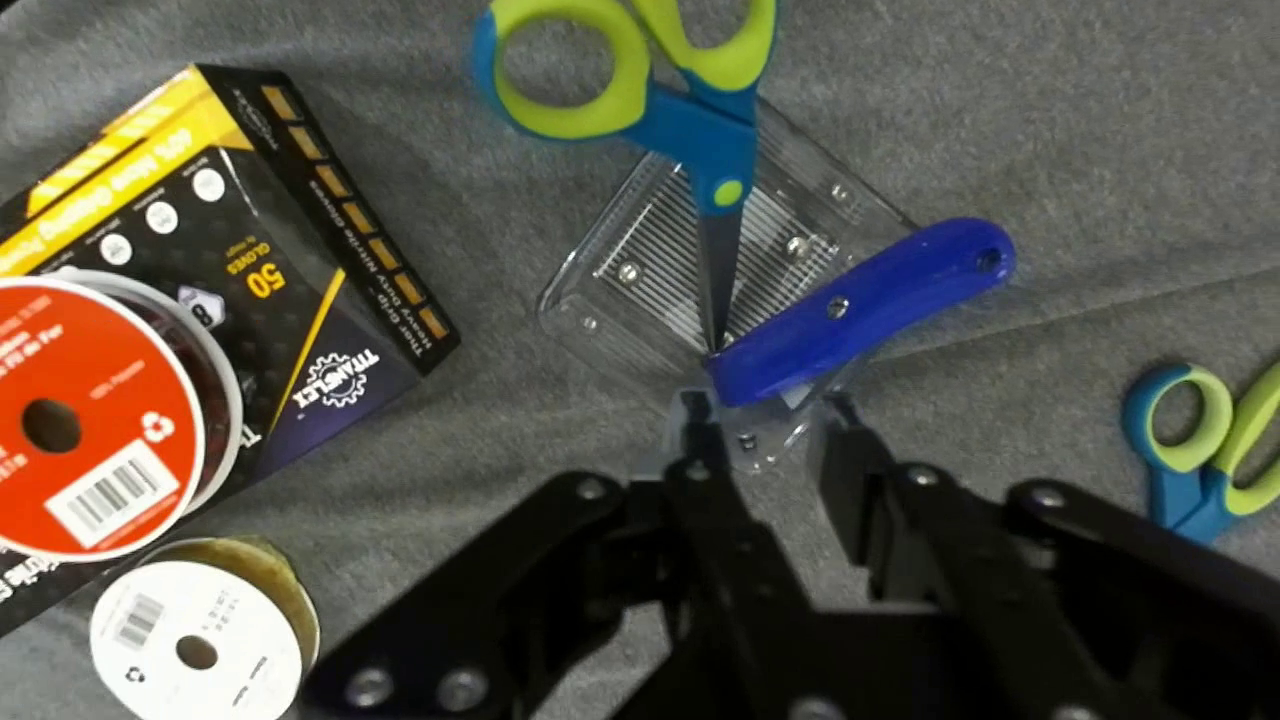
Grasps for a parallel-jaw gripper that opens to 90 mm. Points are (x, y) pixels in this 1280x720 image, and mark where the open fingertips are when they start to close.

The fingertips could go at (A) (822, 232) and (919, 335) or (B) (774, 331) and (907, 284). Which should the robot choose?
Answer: A

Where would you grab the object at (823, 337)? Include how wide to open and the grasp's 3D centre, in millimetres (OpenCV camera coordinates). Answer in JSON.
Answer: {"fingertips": [[800, 253], [878, 360]], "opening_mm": 47, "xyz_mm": [67, -19, 248]}

